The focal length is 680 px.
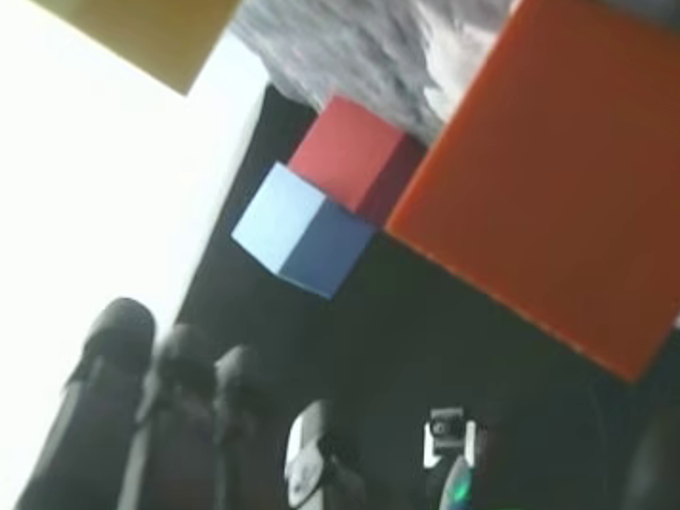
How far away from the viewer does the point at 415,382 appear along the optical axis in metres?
0.680

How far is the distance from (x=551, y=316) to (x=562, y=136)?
29 mm

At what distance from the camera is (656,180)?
10.2 cm

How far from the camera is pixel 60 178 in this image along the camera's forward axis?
25.17 inches

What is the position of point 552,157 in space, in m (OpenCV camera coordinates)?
(0.034, -0.016, 0.107)

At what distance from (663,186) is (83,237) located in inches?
25.62

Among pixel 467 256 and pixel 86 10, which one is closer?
pixel 467 256

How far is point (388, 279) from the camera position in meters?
0.704

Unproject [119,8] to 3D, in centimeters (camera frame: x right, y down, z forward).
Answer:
(-5.8, -6.5, 18.4)

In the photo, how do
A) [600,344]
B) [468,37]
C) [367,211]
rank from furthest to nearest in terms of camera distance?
[367,211], [468,37], [600,344]

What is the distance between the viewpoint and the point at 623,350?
0.102 m

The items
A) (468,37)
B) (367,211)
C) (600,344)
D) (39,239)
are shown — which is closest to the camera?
(600,344)

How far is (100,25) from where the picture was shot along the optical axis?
18.2 cm

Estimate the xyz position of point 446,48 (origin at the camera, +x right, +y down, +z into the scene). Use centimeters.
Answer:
(2.8, -5.4, 18.1)

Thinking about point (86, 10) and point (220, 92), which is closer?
point (86, 10)

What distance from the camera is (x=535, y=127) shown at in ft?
0.357

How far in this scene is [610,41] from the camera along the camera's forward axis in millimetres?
106

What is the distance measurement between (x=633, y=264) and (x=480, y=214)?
0.084 feet

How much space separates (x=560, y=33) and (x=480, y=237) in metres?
0.035

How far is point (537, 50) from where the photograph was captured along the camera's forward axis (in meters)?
0.109

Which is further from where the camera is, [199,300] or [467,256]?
[199,300]

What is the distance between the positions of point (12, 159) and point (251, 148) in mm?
235

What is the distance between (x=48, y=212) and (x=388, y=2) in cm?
55.2
